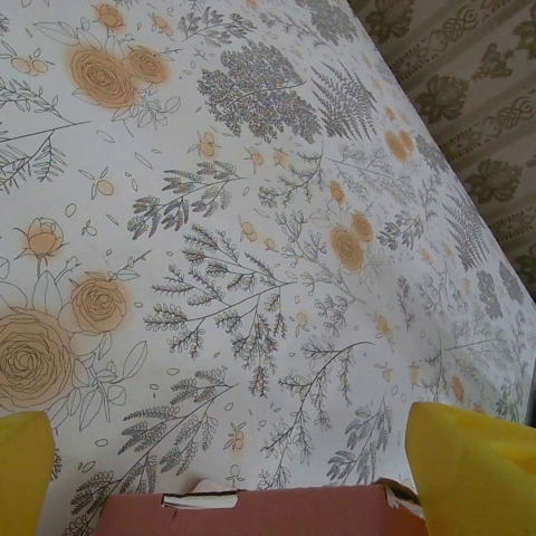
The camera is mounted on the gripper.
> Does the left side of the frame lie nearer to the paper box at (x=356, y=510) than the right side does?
No
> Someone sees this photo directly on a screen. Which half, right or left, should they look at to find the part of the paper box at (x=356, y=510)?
Right
